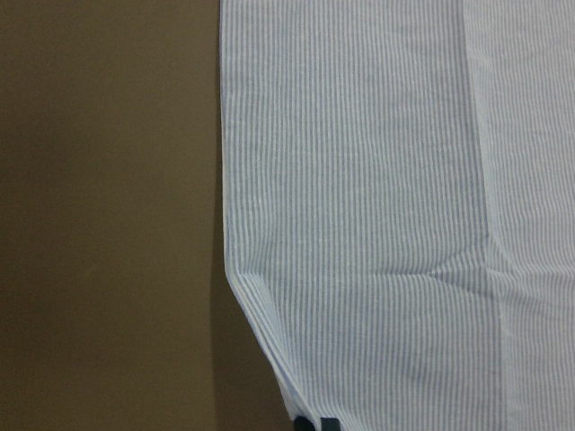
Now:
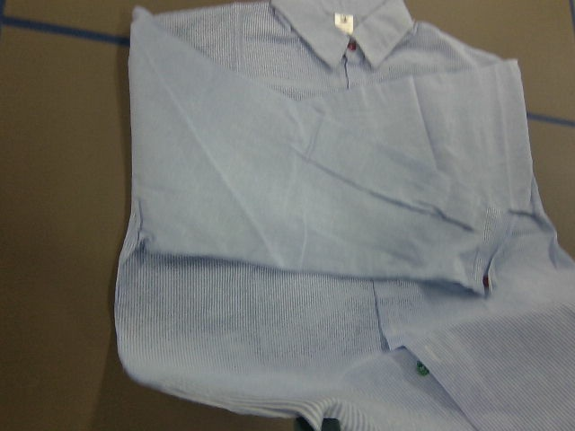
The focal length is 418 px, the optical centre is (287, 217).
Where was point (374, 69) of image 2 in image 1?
out of view
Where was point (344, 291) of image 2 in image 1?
out of view
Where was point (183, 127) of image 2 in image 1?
out of view
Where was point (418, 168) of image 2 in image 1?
out of view
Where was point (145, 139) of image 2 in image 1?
out of view
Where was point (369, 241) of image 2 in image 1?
out of view
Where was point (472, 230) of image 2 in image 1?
out of view
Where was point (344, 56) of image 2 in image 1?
out of view
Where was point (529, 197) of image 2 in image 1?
out of view
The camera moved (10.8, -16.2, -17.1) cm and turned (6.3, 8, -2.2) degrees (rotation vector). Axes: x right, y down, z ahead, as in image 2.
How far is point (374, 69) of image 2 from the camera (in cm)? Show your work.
Match in image 1: out of view, so can't triangulate
Depth by eye: about 48.4 cm
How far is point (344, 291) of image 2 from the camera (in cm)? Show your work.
Match in image 1: out of view, so can't triangulate
Depth by eye: about 42.4 cm
